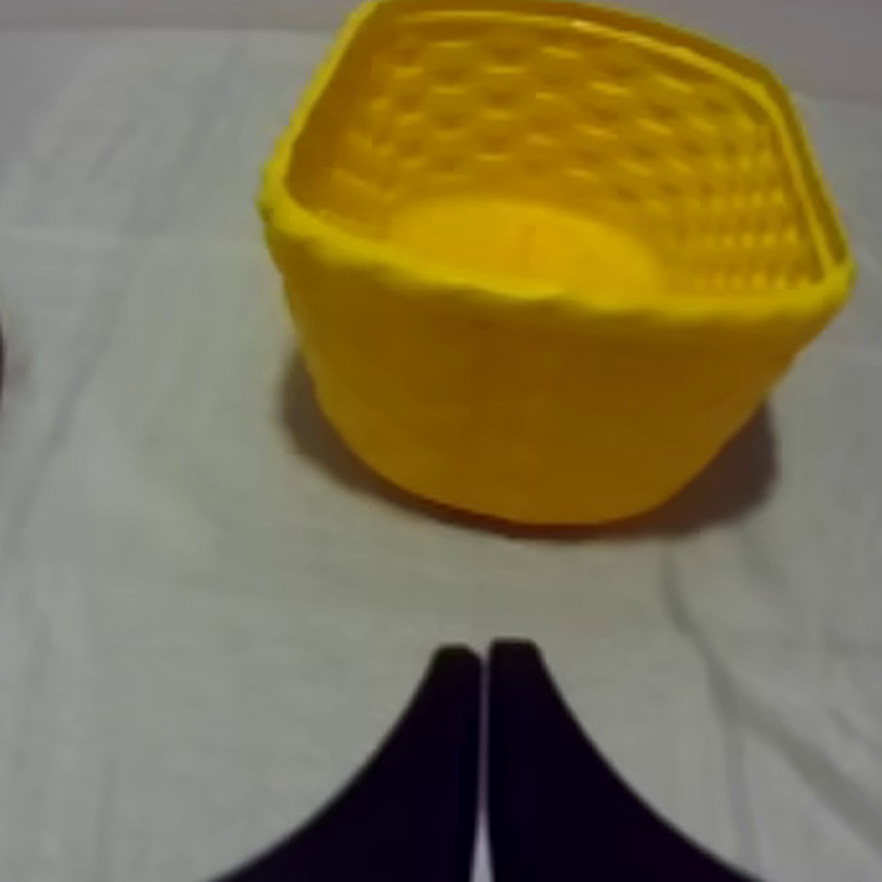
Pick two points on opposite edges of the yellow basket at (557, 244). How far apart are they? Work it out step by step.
True size ≈ 16.4 cm
Opposite edges: (261, 191), (818, 330)
Apparent size = √((818 − 261)² + (330 − 191)²) = 574 px
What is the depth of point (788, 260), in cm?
34.1
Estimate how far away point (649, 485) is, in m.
0.326
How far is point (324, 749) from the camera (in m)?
0.273
